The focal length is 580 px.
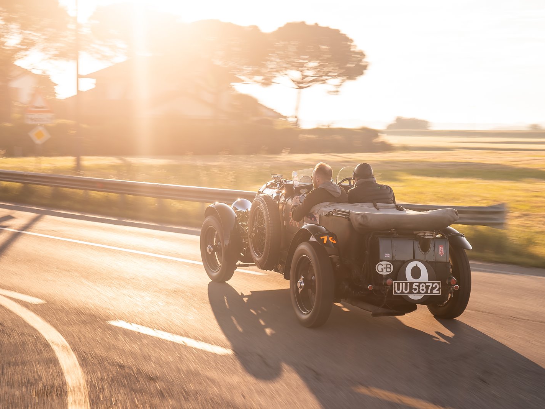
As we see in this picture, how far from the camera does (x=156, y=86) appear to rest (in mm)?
50217

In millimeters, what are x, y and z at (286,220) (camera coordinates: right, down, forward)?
(159, 177, 6515)

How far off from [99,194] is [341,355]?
13550mm

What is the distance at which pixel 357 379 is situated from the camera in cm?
426

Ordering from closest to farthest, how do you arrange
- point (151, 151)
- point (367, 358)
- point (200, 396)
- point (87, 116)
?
point (200, 396)
point (367, 358)
point (151, 151)
point (87, 116)

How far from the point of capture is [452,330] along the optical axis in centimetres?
550

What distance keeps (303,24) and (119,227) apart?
130ft

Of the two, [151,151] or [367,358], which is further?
[151,151]

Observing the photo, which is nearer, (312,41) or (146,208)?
(146,208)

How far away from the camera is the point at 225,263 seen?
719 cm

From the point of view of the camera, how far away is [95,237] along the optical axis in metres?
10.4

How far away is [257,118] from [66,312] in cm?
4579

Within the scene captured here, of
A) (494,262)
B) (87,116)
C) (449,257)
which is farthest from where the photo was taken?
(87,116)

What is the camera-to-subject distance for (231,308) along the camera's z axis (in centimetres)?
618

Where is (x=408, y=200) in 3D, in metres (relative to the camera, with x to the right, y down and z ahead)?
(4.34, -0.12, 18.50)

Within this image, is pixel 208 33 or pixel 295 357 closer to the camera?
pixel 295 357

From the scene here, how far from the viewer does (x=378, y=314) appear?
5.13m

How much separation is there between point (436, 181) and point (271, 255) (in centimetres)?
2142

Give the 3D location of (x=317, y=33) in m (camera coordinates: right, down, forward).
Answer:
(3.78, -14.25, 48.39)

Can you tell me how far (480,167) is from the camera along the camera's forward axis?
115 feet

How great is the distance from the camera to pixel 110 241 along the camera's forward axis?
33.2ft

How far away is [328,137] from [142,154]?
17056 mm

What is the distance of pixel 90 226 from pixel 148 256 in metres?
3.57
